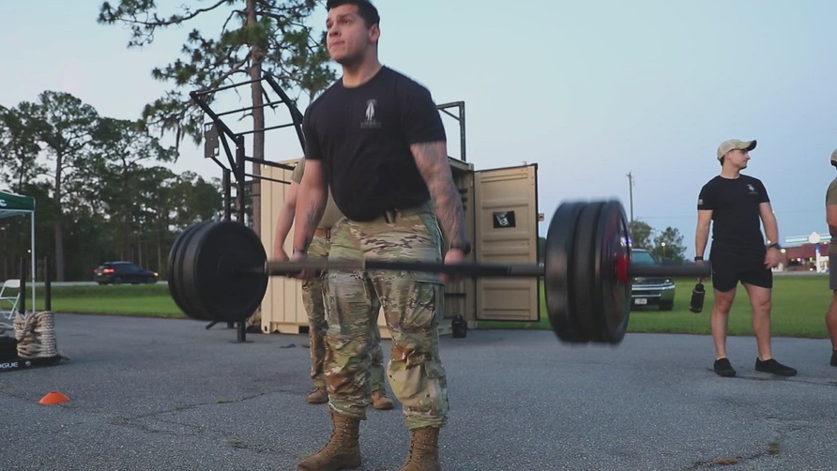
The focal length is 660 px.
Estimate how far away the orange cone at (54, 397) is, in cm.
424.6
